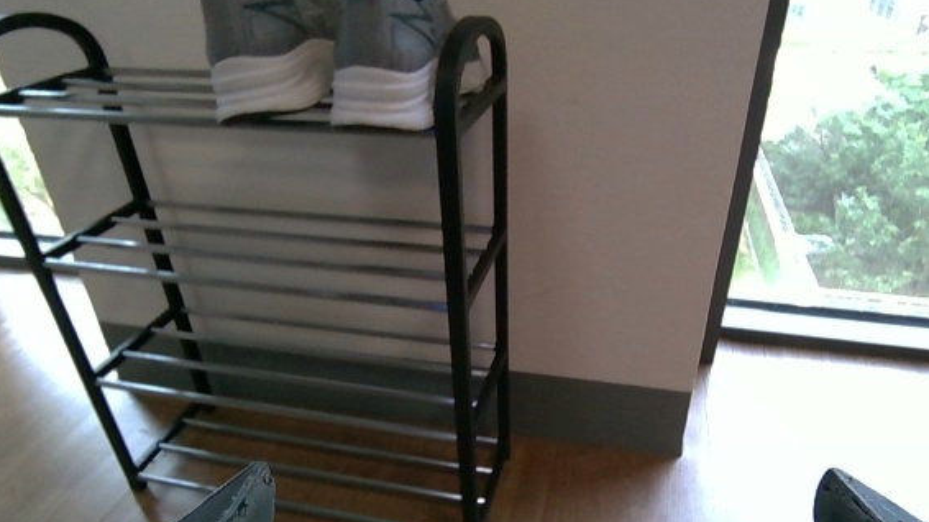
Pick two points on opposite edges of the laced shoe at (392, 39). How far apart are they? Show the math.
Actual span ≈ 7.9 cm
Edges: (339, 36), (442, 42)
Span in pixels = sqrt((442 - 339)^2 + (42 - 36)^2) = 103 px
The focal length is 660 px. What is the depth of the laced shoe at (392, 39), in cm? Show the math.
Distance from the camera = focal length * actual span / span in pixels = 660 * 7.9 / 103 = 50.6 cm
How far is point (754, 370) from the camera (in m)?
1.077
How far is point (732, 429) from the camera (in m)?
0.954
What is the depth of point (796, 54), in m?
0.981
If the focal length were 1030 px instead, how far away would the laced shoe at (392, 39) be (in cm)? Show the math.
Distance from the camera = focal length * actual span / span in pixels = 1030 * 7.9 / 103 = 79.0 cm
